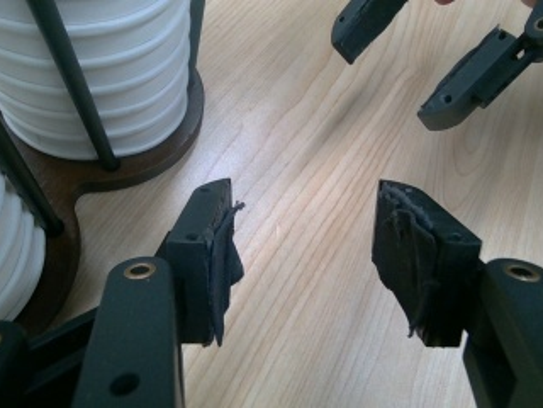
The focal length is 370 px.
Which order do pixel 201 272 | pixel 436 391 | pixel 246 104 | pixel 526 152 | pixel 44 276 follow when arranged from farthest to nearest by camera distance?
1. pixel 526 152
2. pixel 246 104
3. pixel 436 391
4. pixel 44 276
5. pixel 201 272

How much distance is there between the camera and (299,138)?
21.6cm

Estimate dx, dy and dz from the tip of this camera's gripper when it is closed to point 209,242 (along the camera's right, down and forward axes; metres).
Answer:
(-0.022, 0.001, -0.038)

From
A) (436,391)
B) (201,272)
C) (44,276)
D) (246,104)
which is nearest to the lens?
(201,272)

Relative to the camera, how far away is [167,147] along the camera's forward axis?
0.180 m

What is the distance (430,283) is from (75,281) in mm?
141

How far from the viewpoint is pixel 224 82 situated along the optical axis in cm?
22.3

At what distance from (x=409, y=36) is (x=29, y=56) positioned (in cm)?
26.9

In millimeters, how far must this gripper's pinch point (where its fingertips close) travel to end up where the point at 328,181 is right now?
99

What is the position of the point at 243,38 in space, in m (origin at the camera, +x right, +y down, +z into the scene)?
(-0.019, -0.111, 0.244)

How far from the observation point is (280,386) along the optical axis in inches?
6.06

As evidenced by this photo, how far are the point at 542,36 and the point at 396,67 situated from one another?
5.79 inches

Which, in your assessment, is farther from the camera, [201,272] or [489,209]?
[489,209]

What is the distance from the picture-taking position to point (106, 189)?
0.559ft

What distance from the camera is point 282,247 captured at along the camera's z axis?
0.600 feet

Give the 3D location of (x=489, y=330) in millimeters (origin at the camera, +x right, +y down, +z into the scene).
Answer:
(40, 23, 67)

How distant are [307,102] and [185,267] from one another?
0.591 feet

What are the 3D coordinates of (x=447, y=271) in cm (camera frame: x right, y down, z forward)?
(3.5, 1.3, 7.3)

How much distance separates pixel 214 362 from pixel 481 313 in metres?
0.113

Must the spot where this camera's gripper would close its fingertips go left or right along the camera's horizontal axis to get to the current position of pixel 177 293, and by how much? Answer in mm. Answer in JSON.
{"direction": "left", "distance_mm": 28}

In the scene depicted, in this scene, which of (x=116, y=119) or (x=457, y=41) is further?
(x=457, y=41)

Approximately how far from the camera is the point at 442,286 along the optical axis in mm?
74

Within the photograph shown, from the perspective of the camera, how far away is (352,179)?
8.34 inches

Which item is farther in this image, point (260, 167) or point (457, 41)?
point (457, 41)

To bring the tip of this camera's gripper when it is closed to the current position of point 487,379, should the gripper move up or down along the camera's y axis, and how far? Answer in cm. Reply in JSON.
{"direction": "down", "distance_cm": 2.5}

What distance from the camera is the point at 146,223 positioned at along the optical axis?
0.565ft

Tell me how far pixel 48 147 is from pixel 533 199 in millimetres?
280
